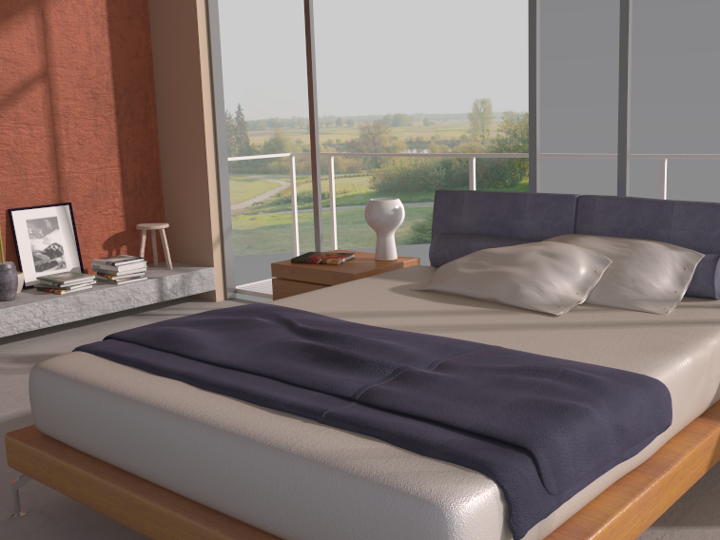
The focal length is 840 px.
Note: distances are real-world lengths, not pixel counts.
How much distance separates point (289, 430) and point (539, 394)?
0.69 m

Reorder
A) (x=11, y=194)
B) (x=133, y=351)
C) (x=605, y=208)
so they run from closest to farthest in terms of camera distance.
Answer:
(x=133, y=351), (x=605, y=208), (x=11, y=194)

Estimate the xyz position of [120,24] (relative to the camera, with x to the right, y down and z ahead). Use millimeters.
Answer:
(-1781, -1828, 6274)

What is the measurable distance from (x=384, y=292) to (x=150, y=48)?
11.9 feet

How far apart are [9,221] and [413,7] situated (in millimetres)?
18896

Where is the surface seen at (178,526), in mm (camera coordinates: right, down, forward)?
(-500, 706, 2341)

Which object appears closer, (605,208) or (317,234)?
(605,208)

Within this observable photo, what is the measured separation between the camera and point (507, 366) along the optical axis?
253 cm

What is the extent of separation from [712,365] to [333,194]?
4168 millimetres

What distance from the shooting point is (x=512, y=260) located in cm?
362

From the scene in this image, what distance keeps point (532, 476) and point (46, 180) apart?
4.91 m

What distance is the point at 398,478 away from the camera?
6.22ft

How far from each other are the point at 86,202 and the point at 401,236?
18116 millimetres

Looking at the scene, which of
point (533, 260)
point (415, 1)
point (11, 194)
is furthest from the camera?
point (415, 1)

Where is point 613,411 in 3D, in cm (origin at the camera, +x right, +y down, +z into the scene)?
(68, 38, 224)

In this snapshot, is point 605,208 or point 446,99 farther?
point 446,99

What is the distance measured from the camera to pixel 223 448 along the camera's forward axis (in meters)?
2.22

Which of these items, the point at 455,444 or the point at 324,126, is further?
the point at 324,126

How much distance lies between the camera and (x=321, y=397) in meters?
2.39

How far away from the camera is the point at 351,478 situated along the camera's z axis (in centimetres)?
194

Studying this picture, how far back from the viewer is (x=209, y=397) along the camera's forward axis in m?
2.48

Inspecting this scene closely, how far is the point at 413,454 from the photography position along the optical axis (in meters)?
2.01

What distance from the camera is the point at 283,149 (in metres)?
23.1
